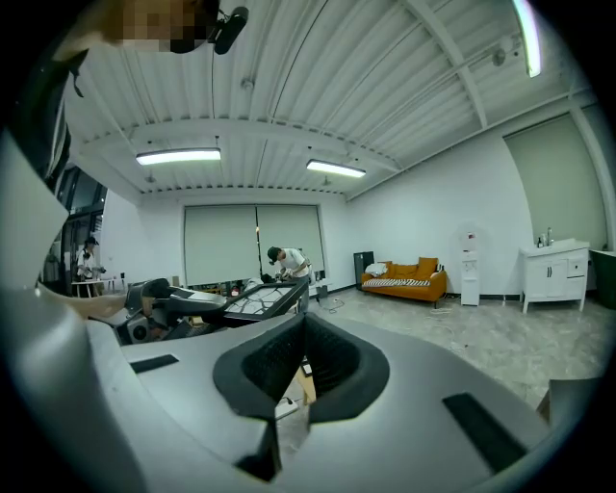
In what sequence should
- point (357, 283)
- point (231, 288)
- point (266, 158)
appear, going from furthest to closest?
point (357, 283)
point (231, 288)
point (266, 158)

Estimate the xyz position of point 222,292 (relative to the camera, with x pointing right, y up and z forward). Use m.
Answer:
(-1.969, -1.139, 3.032)

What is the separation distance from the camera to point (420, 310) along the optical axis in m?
1.915

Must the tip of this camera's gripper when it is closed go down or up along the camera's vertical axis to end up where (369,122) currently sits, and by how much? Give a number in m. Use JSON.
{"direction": "up", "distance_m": 1.772}

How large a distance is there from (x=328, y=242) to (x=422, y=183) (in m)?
2.662

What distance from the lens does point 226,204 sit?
3.254m

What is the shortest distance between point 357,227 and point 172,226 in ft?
15.661

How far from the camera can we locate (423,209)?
2432 mm

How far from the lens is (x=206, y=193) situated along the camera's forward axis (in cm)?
288.6

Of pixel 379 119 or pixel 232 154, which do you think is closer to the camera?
pixel 379 119

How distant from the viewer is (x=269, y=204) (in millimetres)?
3695

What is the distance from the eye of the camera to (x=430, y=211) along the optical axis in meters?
2.311

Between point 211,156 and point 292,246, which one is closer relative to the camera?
point 211,156

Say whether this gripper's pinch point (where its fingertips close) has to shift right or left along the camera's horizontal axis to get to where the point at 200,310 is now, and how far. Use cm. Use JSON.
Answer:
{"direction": "left", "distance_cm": 13.3}

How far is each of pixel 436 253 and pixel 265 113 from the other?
11.820 ft

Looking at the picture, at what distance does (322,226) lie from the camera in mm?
4021

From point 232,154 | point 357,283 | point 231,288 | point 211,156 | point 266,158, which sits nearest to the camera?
point 211,156

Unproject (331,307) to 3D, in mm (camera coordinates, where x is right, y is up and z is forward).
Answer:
(504, -1337, 2866)

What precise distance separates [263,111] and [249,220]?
2506 mm

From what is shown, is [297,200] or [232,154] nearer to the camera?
[232,154]

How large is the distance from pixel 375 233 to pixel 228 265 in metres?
3.761

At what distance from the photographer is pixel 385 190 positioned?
10.555ft

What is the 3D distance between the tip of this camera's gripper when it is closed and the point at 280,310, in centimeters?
8.9

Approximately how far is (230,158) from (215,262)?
7.452 ft

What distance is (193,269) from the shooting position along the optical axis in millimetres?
2832

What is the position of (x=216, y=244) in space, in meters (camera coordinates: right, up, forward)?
(-2.140, -0.016, 3.098)

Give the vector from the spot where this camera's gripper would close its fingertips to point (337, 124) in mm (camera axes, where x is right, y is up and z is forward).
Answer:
(427, 1715, 1582)
